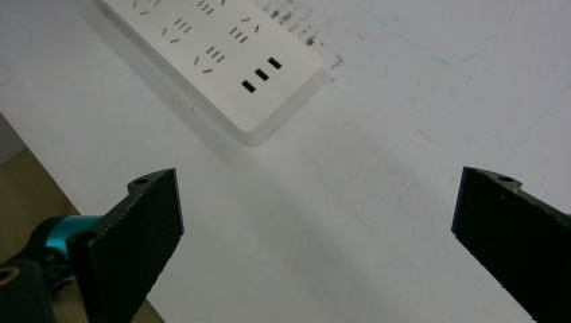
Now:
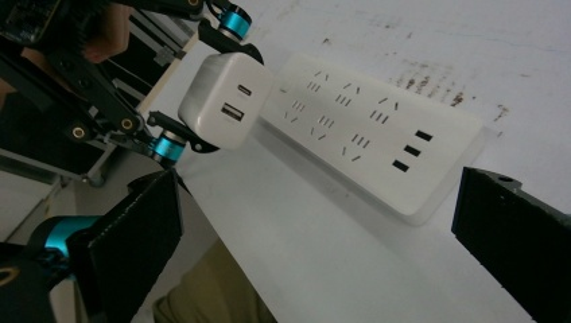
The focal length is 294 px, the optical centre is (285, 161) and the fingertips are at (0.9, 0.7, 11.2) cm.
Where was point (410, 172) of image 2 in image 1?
[255, 94]
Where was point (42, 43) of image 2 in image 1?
out of view
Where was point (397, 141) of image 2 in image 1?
[251, 63]
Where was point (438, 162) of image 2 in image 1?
[281, 89]
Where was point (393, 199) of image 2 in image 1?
[236, 116]
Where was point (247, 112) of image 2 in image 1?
out of view
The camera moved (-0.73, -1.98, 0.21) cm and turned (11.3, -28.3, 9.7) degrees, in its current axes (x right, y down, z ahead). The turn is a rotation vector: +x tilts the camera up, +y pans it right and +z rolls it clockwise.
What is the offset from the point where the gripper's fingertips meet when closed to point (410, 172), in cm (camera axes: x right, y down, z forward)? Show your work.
Match in image 1: (255, 94)
Lens distortion: small
Without the rotation = (255, 94) rotated by (-11.3, 28.3, -9.7) degrees = (398, 145)
Disparity in y = 145 − 172 = -27 px
Pixels from centre = 145 − 161 = -16 px
Depth = (focal length × move down − pixels from centre × move ahead) / disparity = (294 × (-1.98) − (-16) × 0.21) / (-27) = (-582.12 − (-3.36)) / (-27) = -578.76 / (-27) = 21.4 cm
Right of the camera = (x − centre x) × depth / focal length = (410 − 285) × 21.4 / 294 = 9.1 cm
Down from the camera = (y − centre y) × depth / focal length = (172 − 161) × 21.4 / 294 = 0.8 cm
From the fingertips = (right, down, depth) − fingertips = (9.1, 0.8, 21.4) − (0.9, 0.7, 11.2) = (8.2, 0.1, 10.2) cm
Between the fingers? no
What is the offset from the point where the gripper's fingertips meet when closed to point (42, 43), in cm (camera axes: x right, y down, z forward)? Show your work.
Match in image 1: out of view, so can't triangulate
Depth ≈ 12.8 cm
Right of the camera = (x − centre x) × depth / focal length = (42 − 285) × 12.8 / 294 = -10.6 cm
Down from the camera = (y − centre y) × depth / focal length = (43 − 161) × 12.8 / 294 = -5.1 cm
From the fingertips = (right, down, depth) − fingertips = (-10.6, -5.1, 12.8) − (0.9, 0.7, 11.2) = (-11.5, -5.8, 1.6) cm
Between the fingers? no
